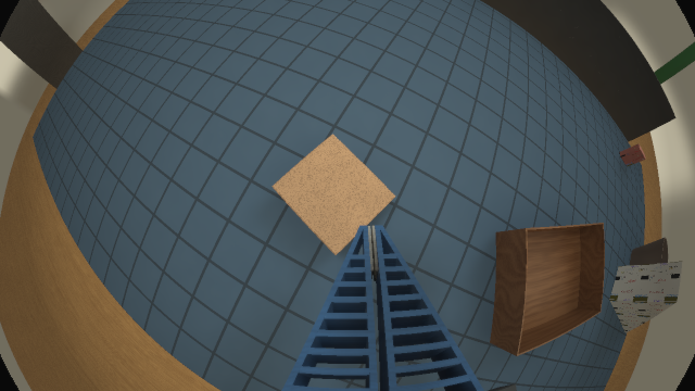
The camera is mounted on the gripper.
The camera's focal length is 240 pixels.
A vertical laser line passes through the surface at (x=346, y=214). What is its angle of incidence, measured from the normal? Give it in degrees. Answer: about 0 degrees
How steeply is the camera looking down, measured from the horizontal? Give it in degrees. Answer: about 77 degrees
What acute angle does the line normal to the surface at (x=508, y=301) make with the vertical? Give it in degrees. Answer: about 90 degrees
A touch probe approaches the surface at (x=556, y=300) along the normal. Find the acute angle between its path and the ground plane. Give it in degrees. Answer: about 90 degrees
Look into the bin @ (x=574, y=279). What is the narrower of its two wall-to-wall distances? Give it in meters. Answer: about 0.10m
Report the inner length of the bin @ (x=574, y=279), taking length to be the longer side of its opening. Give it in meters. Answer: about 0.15m
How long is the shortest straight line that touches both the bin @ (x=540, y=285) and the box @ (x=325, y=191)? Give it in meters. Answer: about 0.11m
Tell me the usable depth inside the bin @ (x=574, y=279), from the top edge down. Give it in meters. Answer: about 0.04m
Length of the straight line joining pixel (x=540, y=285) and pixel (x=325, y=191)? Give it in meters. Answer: about 0.23m
